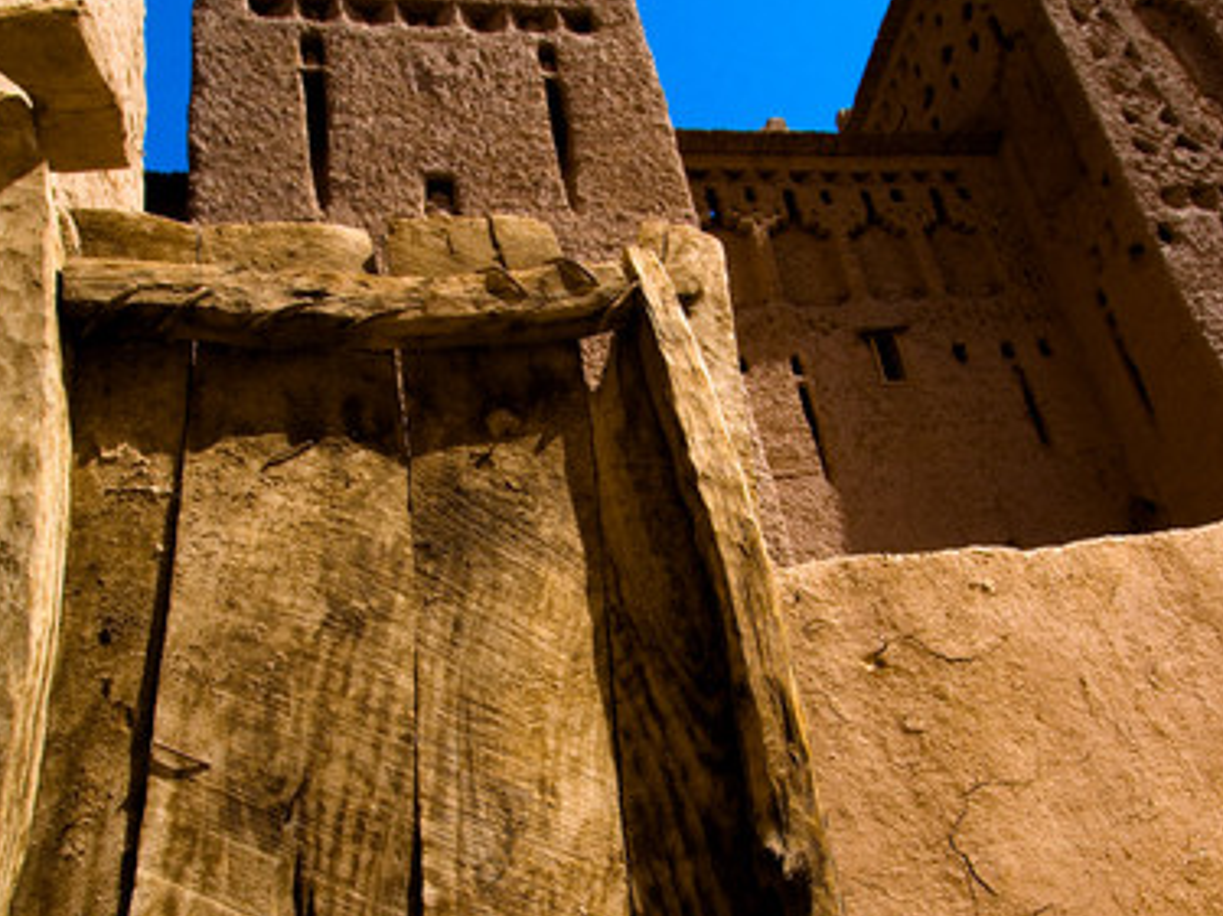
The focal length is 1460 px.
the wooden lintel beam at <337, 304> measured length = 0.7 m.
